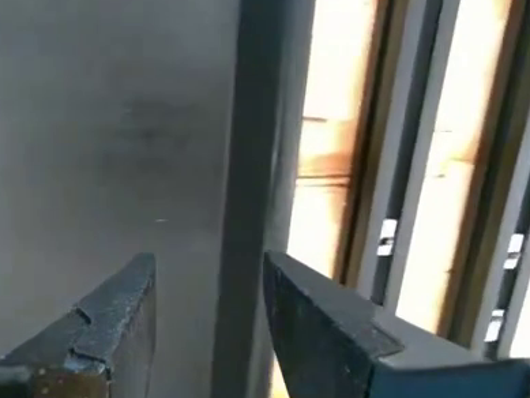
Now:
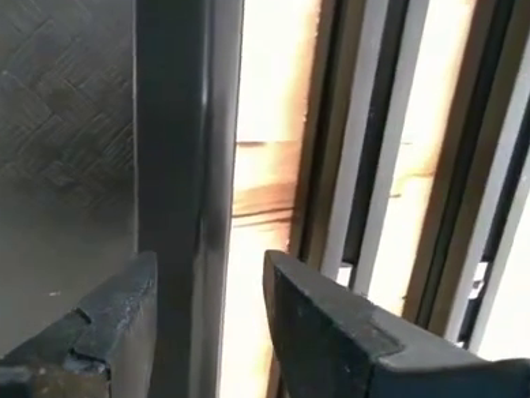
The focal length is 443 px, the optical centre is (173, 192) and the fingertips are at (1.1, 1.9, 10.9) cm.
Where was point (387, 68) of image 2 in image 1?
[424, 64]
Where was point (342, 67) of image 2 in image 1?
[390, 61]
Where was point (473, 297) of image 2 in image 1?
[509, 267]
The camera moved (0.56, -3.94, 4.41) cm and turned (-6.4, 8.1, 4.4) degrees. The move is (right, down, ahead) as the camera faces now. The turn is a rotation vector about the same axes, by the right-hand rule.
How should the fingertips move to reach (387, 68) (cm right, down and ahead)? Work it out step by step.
Match in image 1: (424, 64)
Lens distortion: small
With the camera's turn undone = (424, 64) rotated by (6.4, -8.1, -4.4) degrees = (343, 2)
Shift in y = 2 − 68 = -66 px
Pixels from centre = 2 − 192 = -190 px
Depth = (focal length × move down − pixels from centre × move ahead) ÷ shift = (443 × (-3.94) − (-190) × 4.41) ÷ (-66) = (-1745.42 − (-837.9)) ÷ (-66) = -907.52 ÷ (-66) = 13.8 cm
Right of the camera = (x − centre x) × depth ÷ focal length = (387 − 173) × 13.8 ÷ 443 = 6.7 cm
Down from the camera = (y − centre y) × depth ÷ focal length = (68 − 192) × 13.8 ÷ 443 = -3.9 cm
From the fingertips = (right, down, depth) − fingertips = (6.7, -3.9, 13.8) − (1.1, 1.9, 10.9) = (5.6, -5.8, 2.9) cm
Would closing now pinch that exact spot? no
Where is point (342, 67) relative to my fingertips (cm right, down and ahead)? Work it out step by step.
Match in image 1: (390, 61)
Lens distortion: small
With the camera's turn undone = (390, 61) rotated by (6.4, -8.1, -4.4) degrees = (312, 0)
Shift in y = 0 − 67 = -67 px
Pixels from centre = 0 − 192 = -192 px
Depth = (focal length × move down − pixels from centre × move ahead) ÷ shift = (443 × (-3.94) − (-192) × 4.41) ÷ (-67) = (-1745.42 − (-846.72)) ÷ (-67) = -898.7 ÷ (-67) = 13.4 cm
Right of the camera = (x − centre x) × depth ÷ focal length = (342 − 173) × 13.4 ÷ 443 = 5.1 cm
Down from the camera = (y − centre y) × depth ÷ focal length = (67 − 192) × 13.4 ÷ 443 = -3.8 cm
From the fingertips = (right, down, depth) − fingertips = (5.1, -3.8, 13.4) − (1.1, 1.9, 10.9) = (4.0, -5.7, 2.5) cm
Would closing now pinch that exact spot? no
